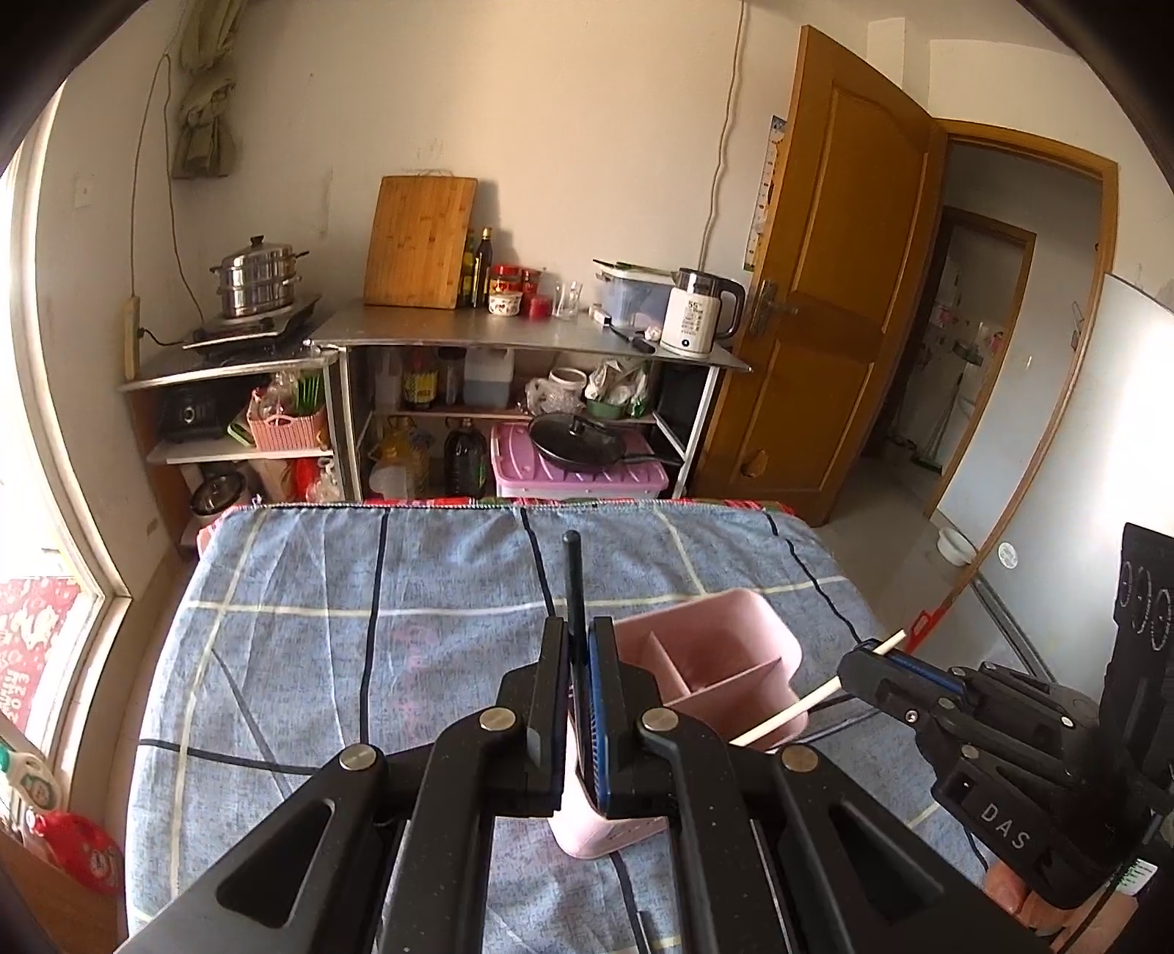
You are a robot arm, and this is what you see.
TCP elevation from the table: 21.8cm.
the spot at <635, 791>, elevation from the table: 24.9cm.
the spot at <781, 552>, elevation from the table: 0.0cm.
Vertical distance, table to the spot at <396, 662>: 0.0cm.
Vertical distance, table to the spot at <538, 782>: 24.6cm.
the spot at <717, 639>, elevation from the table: 10.2cm.
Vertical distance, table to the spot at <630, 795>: 24.8cm.
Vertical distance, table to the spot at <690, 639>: 10.9cm.
